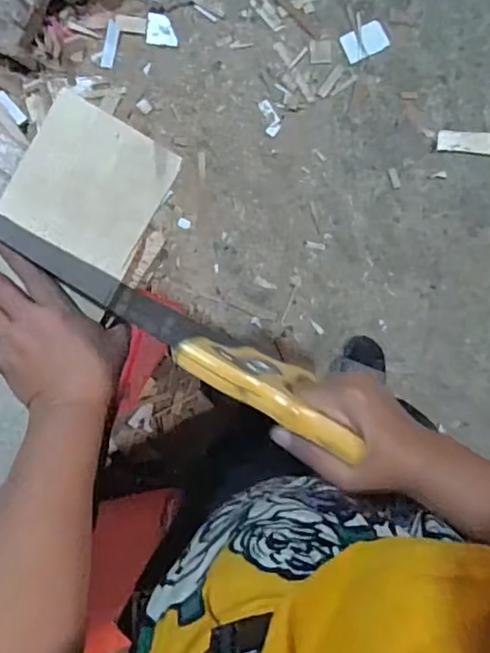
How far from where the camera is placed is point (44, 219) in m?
0.46

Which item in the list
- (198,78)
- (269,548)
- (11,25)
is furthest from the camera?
(198,78)

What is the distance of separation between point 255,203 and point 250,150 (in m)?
0.11

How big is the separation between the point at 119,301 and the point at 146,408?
79.4cm

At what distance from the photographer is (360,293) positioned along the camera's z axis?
46.58 inches

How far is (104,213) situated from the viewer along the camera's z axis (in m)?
0.46

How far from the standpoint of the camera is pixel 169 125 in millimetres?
1121

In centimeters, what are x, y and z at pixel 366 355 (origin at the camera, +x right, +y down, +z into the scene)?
(25.9, 5.9, 120.7)

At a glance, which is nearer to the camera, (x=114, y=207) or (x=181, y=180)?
(x=114, y=207)

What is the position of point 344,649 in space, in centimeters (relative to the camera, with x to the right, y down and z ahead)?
(4.6, 14.5, 26.8)

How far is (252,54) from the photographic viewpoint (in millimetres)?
1093

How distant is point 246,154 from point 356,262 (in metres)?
0.32

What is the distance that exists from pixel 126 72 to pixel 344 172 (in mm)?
472

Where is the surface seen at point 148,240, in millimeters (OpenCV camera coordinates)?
(-80, -74, 480)

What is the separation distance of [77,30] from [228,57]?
0.932 feet

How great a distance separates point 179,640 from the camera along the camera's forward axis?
1.189 ft

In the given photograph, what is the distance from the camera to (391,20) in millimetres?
1062

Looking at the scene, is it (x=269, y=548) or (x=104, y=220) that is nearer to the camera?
(x=269, y=548)

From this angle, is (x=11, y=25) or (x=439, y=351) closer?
(x=11, y=25)

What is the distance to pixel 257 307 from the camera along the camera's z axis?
3.949ft

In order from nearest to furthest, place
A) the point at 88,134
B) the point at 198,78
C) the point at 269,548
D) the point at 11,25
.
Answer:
the point at 269,548
the point at 88,134
the point at 11,25
the point at 198,78

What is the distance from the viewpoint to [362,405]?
394 millimetres

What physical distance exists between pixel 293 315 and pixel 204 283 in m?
0.20
